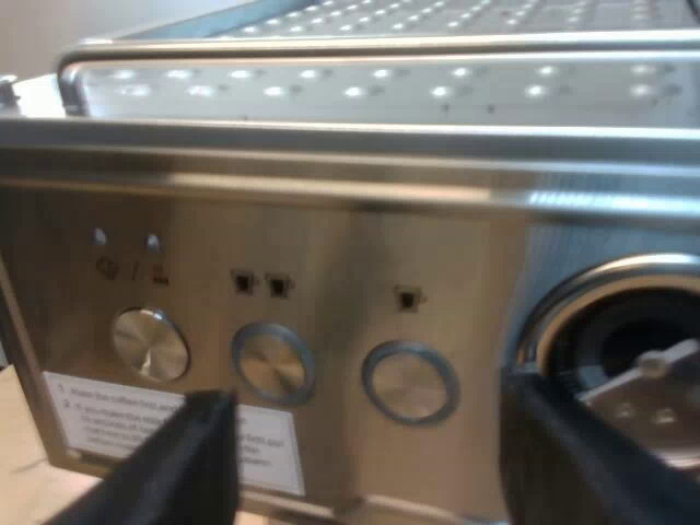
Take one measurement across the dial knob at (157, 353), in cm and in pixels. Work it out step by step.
Actual span ≈ 1.9 cm
Edge pixels: (123, 313), (178, 378)
Apparent span = sqrt((178 - 123)^2 + (378 - 313)^2) = 85 px
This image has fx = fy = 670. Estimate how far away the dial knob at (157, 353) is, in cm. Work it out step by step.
Distance = focal length * actual span / apparent span = 670 * 1.9 / 85 = 15.0 cm
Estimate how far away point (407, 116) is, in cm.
11.6
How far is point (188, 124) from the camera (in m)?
0.121
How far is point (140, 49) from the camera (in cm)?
12.6
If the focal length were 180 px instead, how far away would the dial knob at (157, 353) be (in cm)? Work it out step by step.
Distance = focal length * actual span / apparent span = 180 * 1.9 / 85 = 4.0 cm
